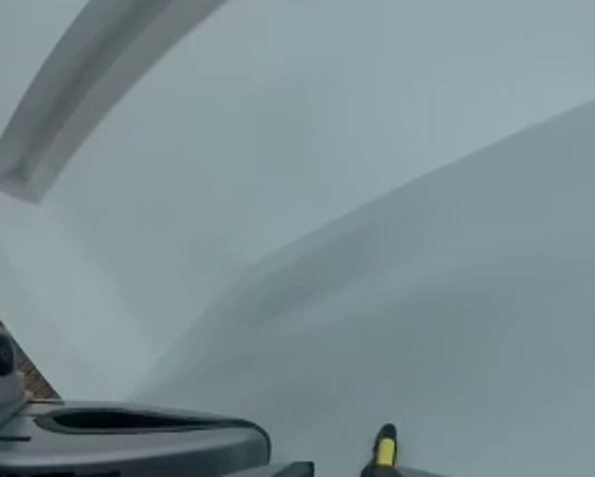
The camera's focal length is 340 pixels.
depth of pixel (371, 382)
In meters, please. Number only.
0.183
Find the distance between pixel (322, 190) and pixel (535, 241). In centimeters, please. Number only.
61.7
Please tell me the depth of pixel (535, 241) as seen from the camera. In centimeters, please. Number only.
21.1
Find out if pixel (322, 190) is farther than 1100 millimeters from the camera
No.
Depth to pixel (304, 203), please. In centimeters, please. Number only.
83.0
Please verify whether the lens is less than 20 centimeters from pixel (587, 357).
Yes.
